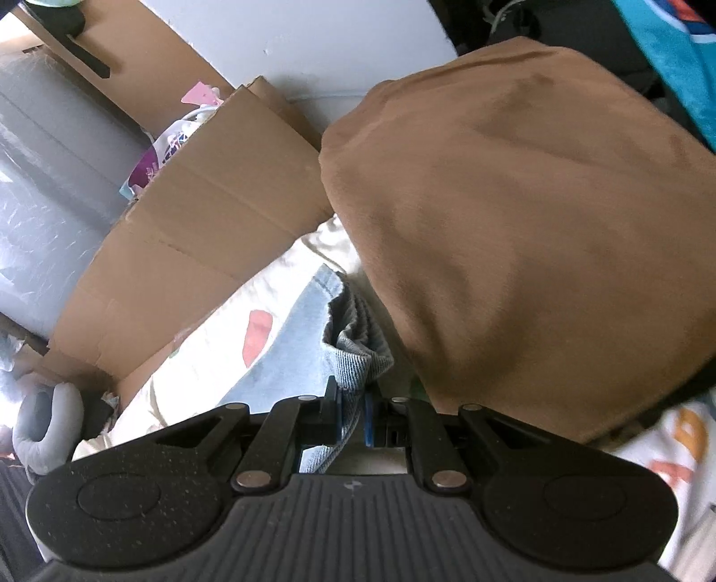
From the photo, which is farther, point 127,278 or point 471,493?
point 127,278

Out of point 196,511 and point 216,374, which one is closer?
point 196,511

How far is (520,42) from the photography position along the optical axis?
221 mm

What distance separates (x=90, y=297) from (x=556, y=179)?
654 millimetres

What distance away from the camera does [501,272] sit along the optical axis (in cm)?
13.5

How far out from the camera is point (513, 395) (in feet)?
0.409

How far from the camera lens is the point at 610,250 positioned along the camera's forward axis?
118mm

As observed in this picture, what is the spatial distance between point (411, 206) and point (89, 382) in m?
0.891

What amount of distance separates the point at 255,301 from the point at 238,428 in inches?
14.47

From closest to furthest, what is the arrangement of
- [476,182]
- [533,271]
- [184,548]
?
[184,548] < [533,271] < [476,182]

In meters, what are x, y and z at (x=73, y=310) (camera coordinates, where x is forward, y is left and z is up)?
(0.467, 0.546, -0.008)

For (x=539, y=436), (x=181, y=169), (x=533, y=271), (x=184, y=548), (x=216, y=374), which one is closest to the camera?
(x=184, y=548)

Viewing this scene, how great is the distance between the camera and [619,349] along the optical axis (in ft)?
0.356

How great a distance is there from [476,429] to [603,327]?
0.086 metres

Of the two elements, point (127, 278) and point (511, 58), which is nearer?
point (511, 58)

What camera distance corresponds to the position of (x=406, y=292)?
14.9 centimetres

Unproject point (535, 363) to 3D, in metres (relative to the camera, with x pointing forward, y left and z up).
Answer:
(0.123, -0.073, -0.023)

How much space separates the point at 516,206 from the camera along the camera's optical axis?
14.0 centimetres

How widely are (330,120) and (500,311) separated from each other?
0.307 meters

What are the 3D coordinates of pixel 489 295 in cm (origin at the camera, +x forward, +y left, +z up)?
(13.5, -5.6, 0.5)

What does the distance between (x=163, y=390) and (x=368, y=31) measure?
595 mm

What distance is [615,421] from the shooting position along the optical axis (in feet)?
0.350

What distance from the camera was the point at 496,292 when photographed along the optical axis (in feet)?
0.440
